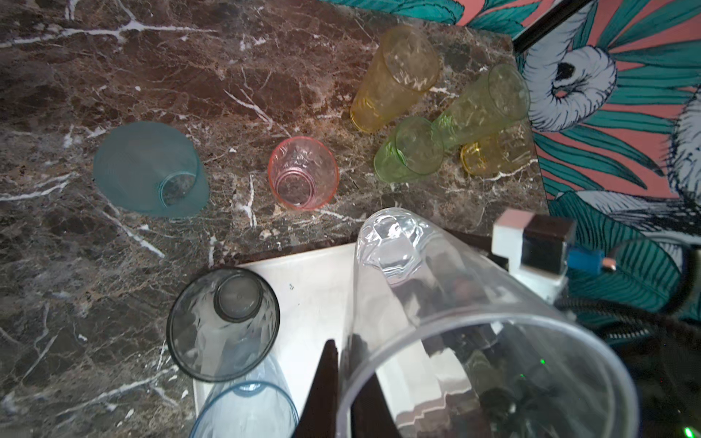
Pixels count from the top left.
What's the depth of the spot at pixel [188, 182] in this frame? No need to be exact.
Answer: The depth is 23 centimeters.
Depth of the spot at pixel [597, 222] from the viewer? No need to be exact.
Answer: 54 centimeters.
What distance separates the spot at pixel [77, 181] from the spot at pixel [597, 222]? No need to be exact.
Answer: 91 centimeters or so.
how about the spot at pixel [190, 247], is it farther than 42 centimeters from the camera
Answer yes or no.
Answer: No.
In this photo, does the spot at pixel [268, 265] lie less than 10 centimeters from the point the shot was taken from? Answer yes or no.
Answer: No.
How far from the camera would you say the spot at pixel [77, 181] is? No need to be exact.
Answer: About 29 centimeters.
